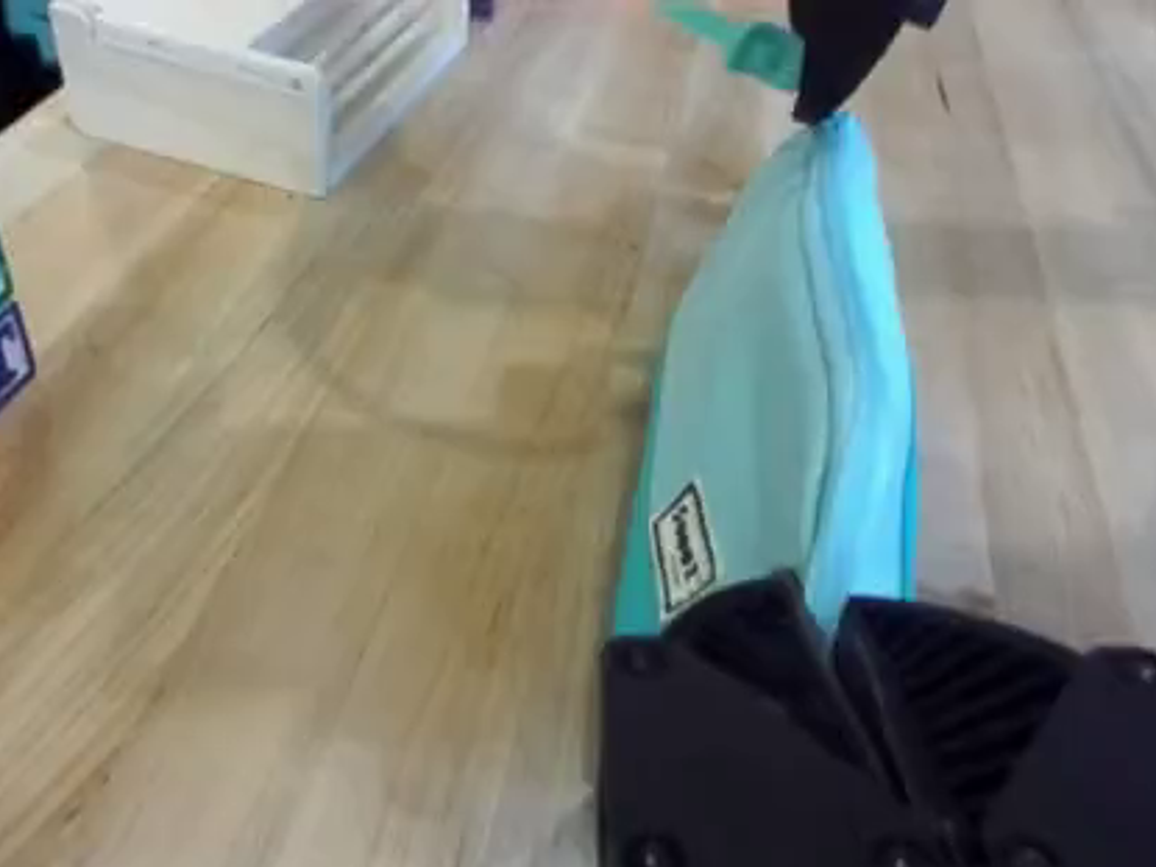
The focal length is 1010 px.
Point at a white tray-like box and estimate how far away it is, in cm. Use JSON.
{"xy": [254, 87], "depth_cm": 39.2}
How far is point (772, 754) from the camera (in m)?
0.119
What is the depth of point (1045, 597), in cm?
32.6
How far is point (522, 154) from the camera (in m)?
0.473
